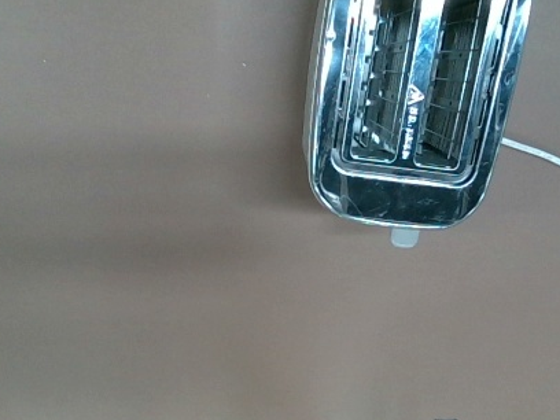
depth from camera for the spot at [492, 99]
410mm
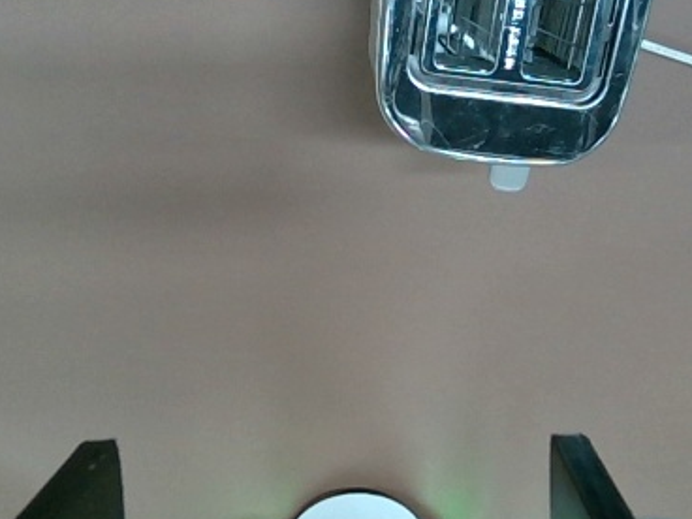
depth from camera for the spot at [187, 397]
718mm
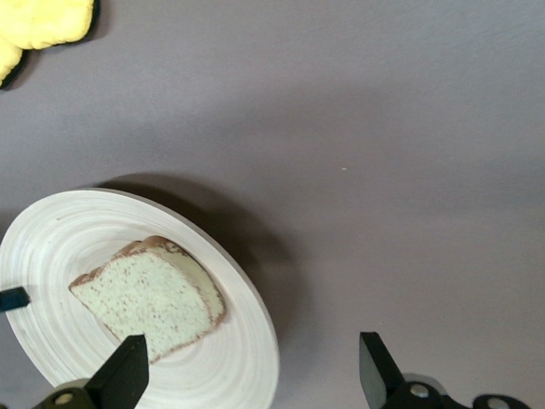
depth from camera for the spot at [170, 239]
307mm
